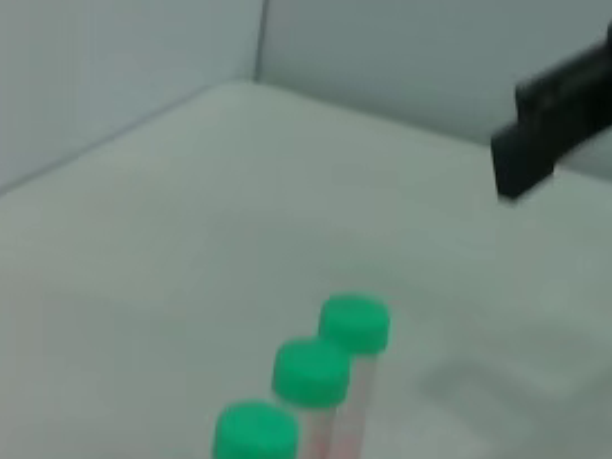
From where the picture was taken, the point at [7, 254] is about 0.663 meters away.
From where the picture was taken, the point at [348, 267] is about 0.710 meters away.
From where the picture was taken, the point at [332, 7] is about 0.934 meters away.
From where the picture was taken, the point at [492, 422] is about 0.588 meters away.
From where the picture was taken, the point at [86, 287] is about 0.644 meters away.
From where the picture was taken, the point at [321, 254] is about 0.718 meters away.
